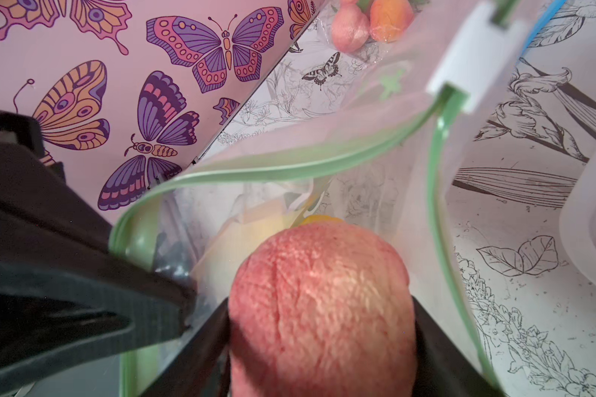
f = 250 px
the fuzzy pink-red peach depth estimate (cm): 7
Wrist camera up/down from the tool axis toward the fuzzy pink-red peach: up
